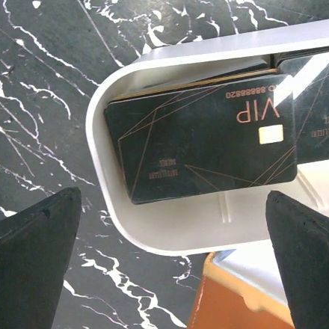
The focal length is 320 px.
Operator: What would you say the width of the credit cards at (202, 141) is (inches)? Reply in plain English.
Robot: 2.2 inches, roughly.
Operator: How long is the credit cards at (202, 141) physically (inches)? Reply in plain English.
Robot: Approximately 3.4 inches.
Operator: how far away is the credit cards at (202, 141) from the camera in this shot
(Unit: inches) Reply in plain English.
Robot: Maybe 6.1 inches.
